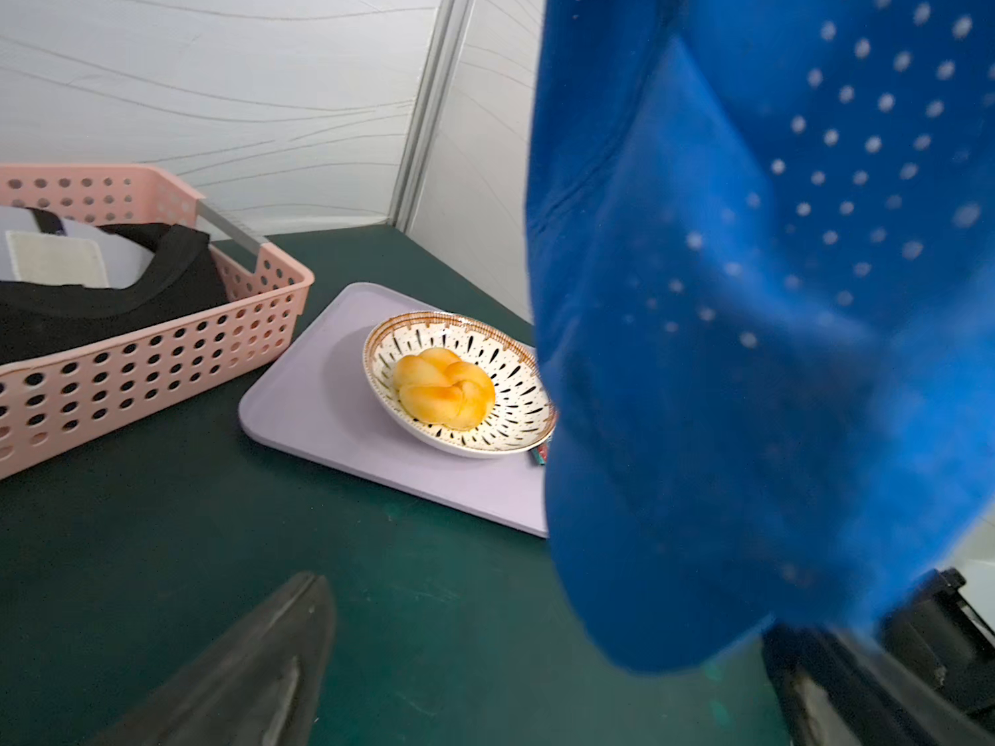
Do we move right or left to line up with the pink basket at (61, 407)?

left

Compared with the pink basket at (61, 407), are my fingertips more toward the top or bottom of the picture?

bottom

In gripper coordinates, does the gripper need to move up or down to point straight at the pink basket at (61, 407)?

down

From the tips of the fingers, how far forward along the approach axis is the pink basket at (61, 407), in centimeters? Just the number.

15.5

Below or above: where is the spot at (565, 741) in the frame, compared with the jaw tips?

below

